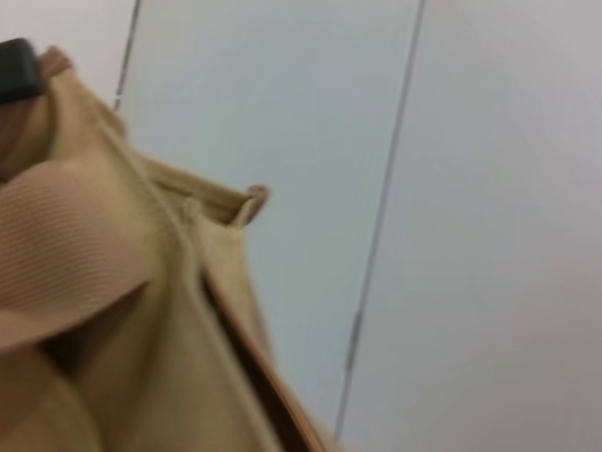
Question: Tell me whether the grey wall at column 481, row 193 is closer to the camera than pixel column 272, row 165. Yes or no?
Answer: yes

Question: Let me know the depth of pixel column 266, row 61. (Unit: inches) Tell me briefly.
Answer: From where the picture was taken, pixel column 266, row 61 is about 25.5 inches away.

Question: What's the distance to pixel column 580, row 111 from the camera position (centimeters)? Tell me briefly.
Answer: Pixel column 580, row 111 lies at roughly 45.3 centimeters from the camera.

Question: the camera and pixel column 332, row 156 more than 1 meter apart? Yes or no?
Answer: no

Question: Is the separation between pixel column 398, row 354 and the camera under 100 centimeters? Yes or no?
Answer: yes

